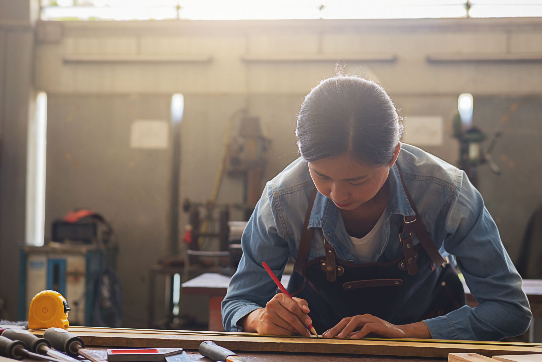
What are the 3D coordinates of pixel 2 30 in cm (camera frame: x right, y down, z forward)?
(-263, -148, 470)

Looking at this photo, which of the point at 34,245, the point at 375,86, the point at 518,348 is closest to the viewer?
the point at 518,348

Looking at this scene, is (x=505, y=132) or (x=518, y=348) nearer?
(x=518, y=348)

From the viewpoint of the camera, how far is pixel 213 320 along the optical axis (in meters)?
2.19

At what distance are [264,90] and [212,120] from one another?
585mm

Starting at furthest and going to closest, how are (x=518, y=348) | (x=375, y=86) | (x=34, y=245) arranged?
1. (x=34, y=245)
2. (x=375, y=86)
3. (x=518, y=348)

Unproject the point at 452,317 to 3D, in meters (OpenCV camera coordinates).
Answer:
(0.49, 0.37, 1.27)

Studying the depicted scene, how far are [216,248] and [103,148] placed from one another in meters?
1.50

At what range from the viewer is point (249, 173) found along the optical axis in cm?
433

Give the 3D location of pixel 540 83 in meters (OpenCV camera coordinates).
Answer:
(2.51, -0.90, 4.44)

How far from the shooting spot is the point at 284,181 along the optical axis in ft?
4.65

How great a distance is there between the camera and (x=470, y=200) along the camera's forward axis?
1.32 metres

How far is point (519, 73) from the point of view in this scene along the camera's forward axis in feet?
14.6

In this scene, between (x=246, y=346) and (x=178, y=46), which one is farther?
(x=178, y=46)

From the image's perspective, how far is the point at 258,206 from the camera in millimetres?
1446

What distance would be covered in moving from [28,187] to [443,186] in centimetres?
437

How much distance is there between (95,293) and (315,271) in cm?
330

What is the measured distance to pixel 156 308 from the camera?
460 centimetres

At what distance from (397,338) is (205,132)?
12.2 feet

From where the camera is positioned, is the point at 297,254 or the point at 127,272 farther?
the point at 127,272

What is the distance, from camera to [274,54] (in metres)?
4.63

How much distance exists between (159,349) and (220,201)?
11.9ft

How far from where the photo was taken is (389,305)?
4.83 ft
